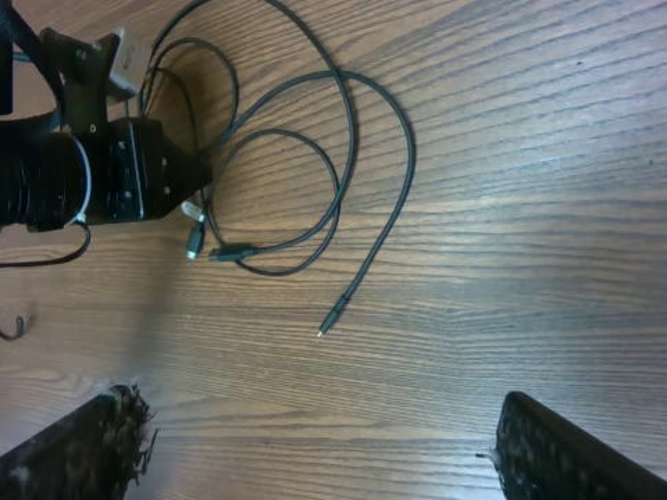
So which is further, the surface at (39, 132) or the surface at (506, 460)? surface at (39, 132)
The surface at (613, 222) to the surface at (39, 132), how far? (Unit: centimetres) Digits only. 33.8
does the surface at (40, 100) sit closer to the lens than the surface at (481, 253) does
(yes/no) No
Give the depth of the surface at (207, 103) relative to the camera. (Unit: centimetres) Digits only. 38.1
